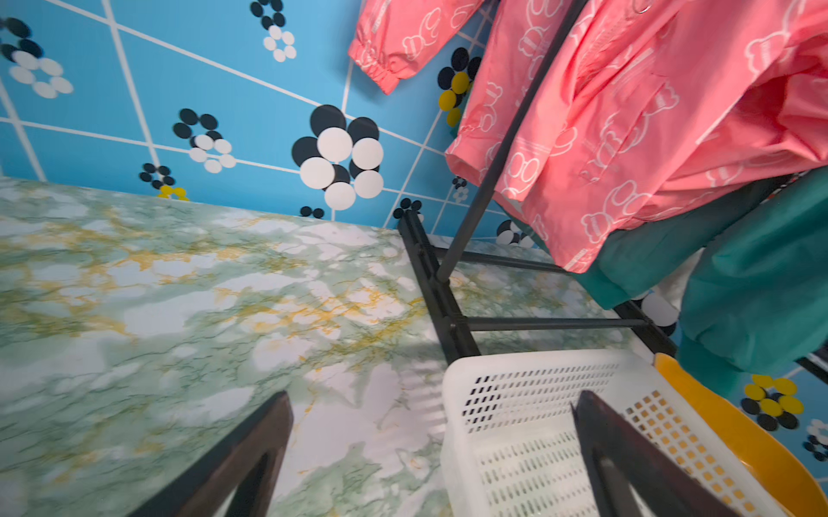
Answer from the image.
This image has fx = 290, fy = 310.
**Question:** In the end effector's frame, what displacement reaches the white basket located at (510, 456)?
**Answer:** 9.7 centimetres to the right, 27.7 centimetres down, 13.5 centimetres forward.

